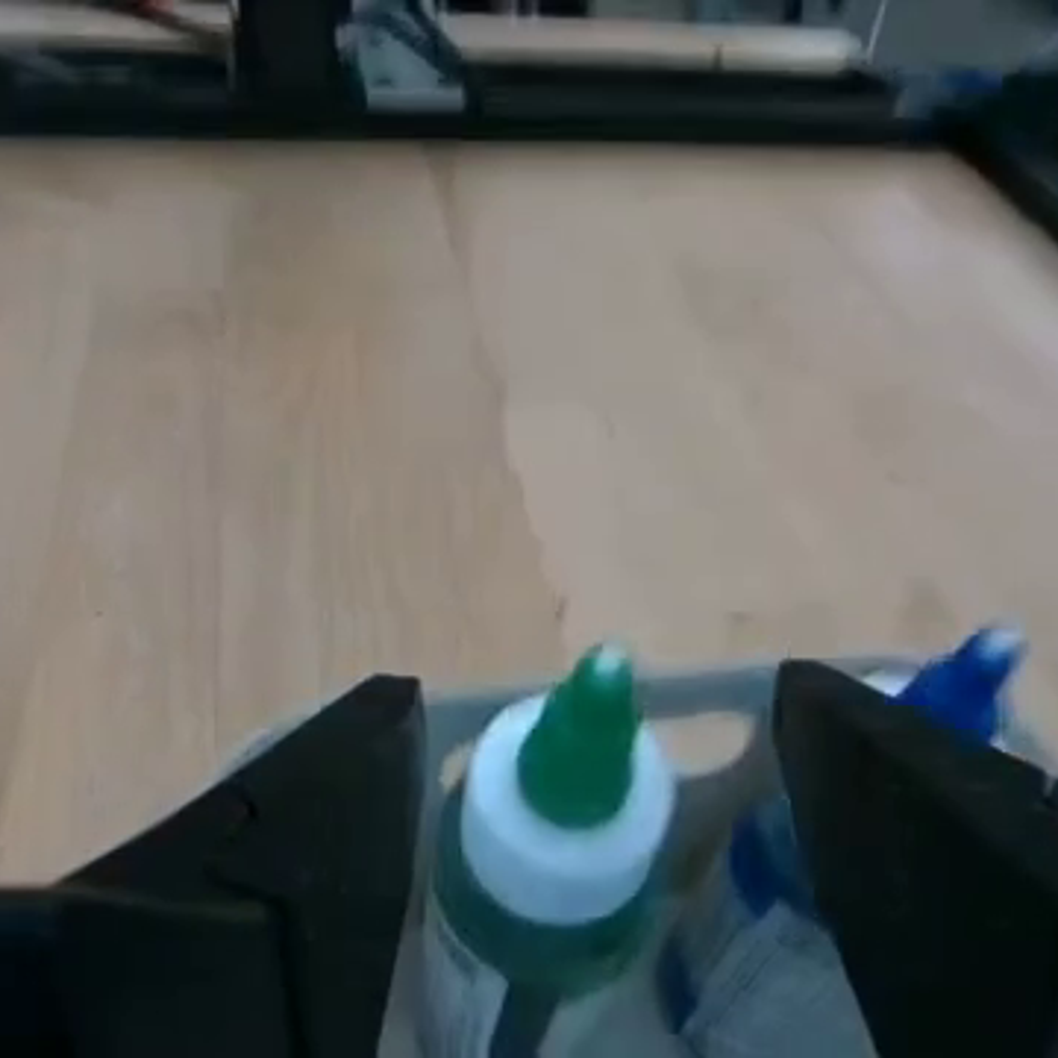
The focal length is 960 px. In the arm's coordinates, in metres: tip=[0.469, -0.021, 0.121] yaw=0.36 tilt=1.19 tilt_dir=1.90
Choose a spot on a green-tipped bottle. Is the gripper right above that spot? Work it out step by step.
Green-tipped bottle: at (556, 809)
Going straight down, the gripper lands at: (601, 708)
Gap right in the image ≈ -0.003 m
Gap up in the image ≈ -0.003 m
Image right, in the arm's axes = (cos(yaw), sin(yaw)) = (cos(0.36), sin(0.36)) = (0.936, 0.352)
Image up, in the arm's axes = (-sin(yaw), cos(yaw)) = (-0.352, 0.936)
Move = gap right × image right + gap up × image up = -0.003 × (0.936, 0.352) + (-0.003) × (-0.352, 0.936) = (-0.002, -0.004) m
Goal = tip + move = (0.469, -0.021) + (-0.002, -0.004) = (0.467, -0.025) m
Distance to move = √((-0.002)² + (-0.004)²) = 0.004 m
Lined up (within 0.02 m)? 0.004 < 0.02, so yes
